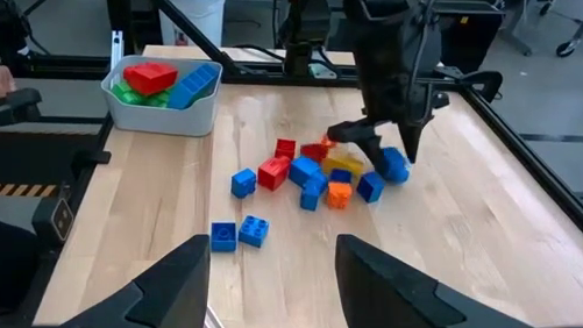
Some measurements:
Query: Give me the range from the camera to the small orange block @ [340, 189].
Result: 53.9 cm
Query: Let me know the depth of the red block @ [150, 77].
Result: 64.2 cm
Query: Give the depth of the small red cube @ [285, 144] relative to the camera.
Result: 62.2 cm
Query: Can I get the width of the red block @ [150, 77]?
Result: 8.8 cm
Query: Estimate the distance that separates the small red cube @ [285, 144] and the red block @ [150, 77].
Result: 25.6 cm
